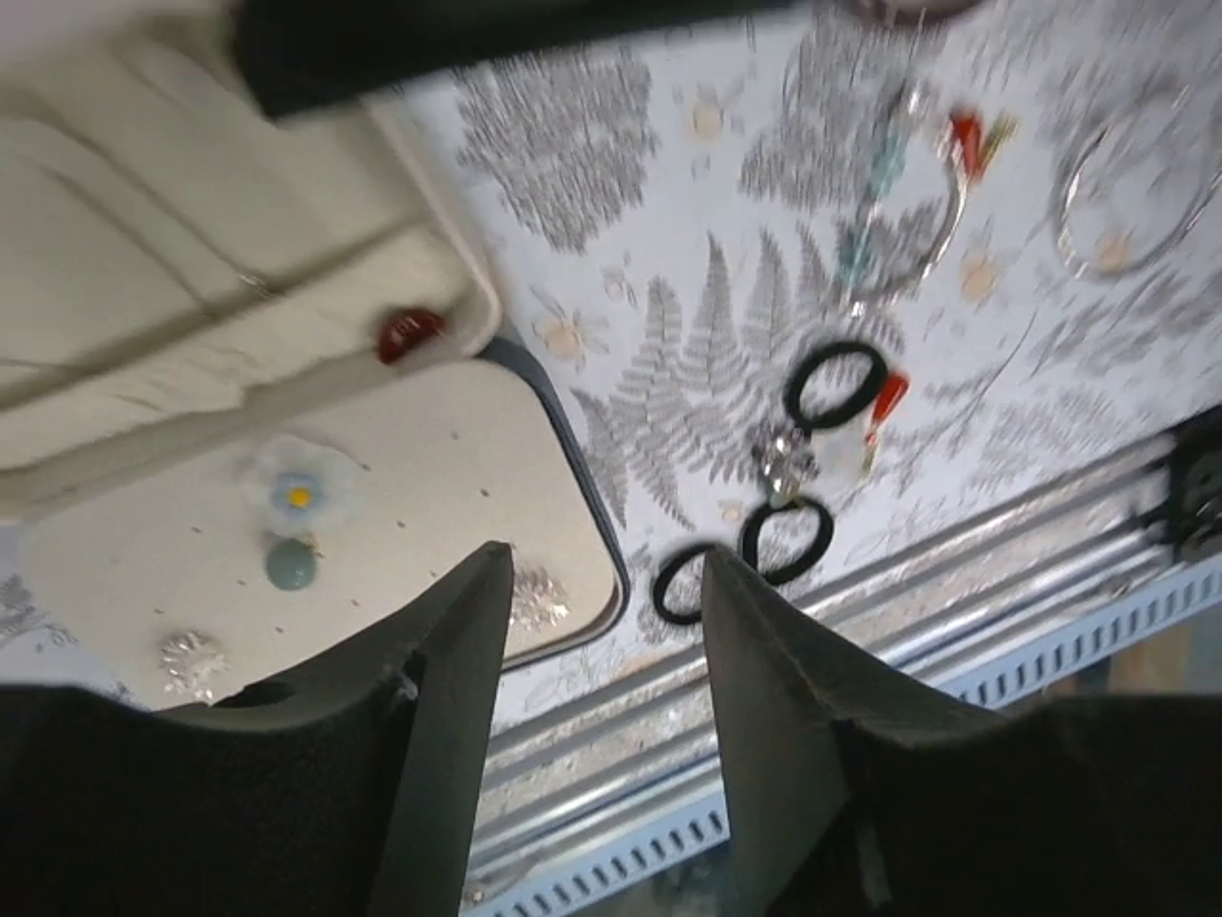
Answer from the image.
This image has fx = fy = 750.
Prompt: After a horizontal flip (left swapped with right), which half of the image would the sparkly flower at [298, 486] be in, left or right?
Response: Right.

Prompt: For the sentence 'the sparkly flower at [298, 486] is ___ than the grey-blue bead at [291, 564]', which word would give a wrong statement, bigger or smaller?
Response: Smaller.

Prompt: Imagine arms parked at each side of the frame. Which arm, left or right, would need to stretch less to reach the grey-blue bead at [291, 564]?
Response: Left.

